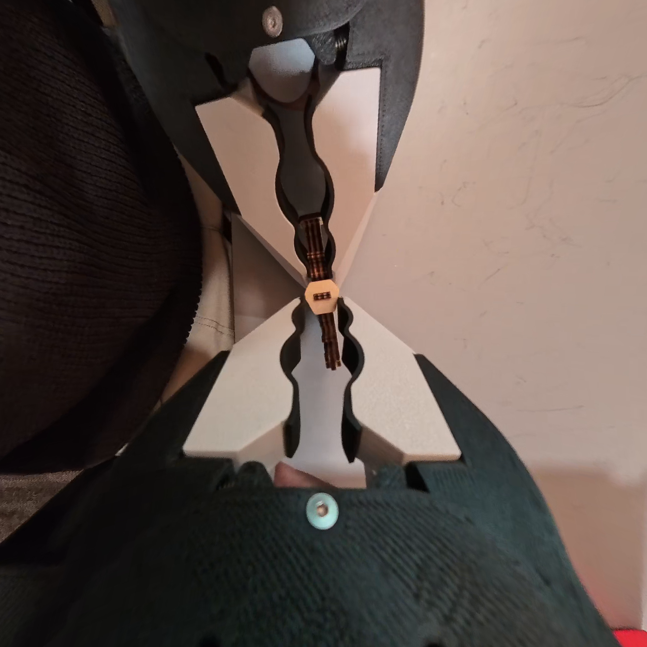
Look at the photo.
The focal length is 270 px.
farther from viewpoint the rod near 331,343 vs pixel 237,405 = The rod near 331,343
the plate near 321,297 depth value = 6 inches
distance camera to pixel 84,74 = 7 inches
